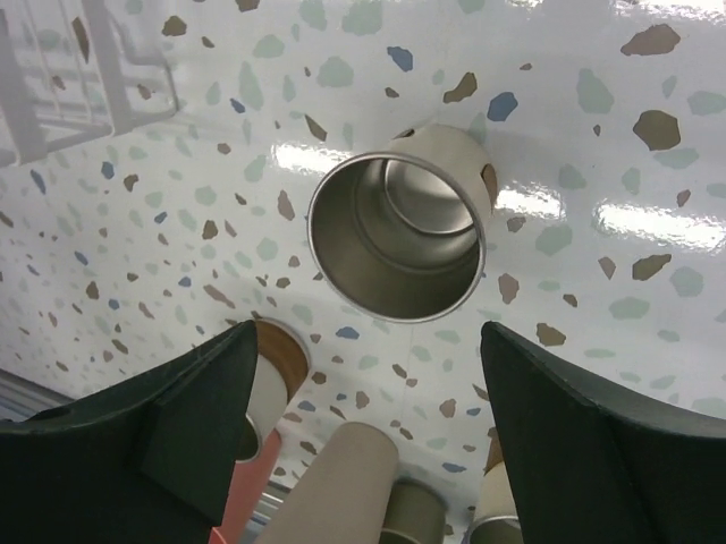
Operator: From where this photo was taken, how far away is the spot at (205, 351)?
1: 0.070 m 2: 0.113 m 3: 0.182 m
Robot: 2
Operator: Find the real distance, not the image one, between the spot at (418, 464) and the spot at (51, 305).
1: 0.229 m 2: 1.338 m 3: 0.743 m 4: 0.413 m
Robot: 4
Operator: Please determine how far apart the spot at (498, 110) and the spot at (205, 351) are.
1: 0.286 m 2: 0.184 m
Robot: 2
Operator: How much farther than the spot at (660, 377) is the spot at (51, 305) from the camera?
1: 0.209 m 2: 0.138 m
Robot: 1
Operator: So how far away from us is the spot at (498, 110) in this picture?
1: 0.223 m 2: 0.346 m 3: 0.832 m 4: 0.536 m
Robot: 1
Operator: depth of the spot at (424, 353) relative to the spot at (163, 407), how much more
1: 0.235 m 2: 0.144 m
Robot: 1
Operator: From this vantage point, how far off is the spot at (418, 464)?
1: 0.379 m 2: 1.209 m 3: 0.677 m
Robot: 1
